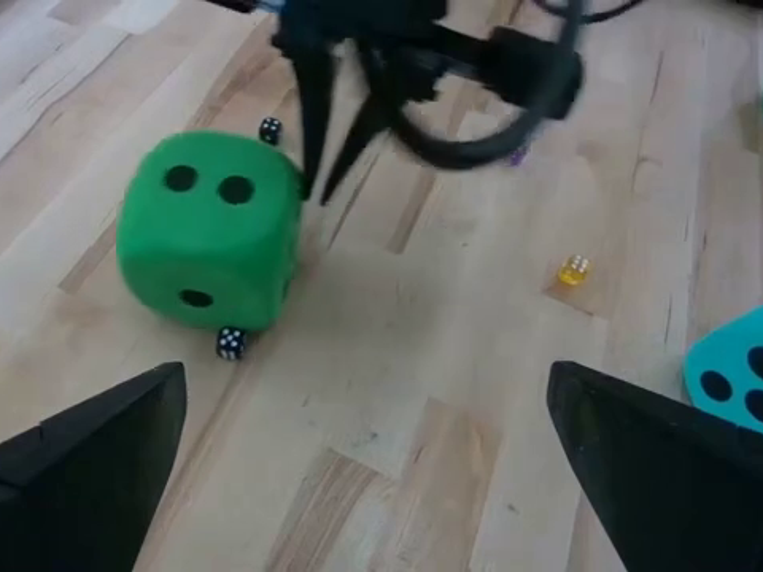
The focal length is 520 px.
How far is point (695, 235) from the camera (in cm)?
34.9
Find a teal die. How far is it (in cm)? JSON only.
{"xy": [755, 371], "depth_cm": 24.6}
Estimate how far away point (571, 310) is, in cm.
31.3
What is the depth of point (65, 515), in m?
0.066
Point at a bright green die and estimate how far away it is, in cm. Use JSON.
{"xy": [212, 208], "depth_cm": 23.6}
